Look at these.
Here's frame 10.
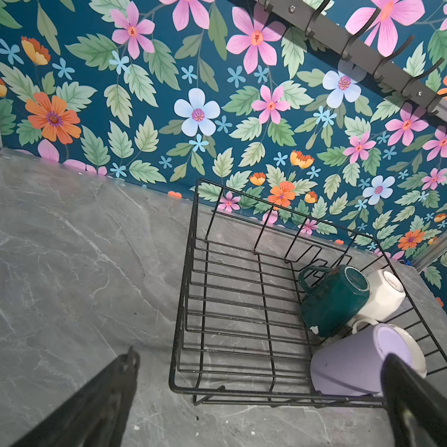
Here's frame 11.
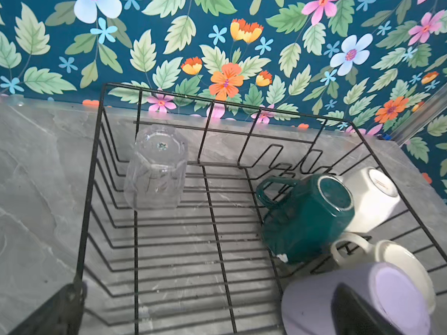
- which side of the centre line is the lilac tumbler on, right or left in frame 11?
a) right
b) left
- a) right
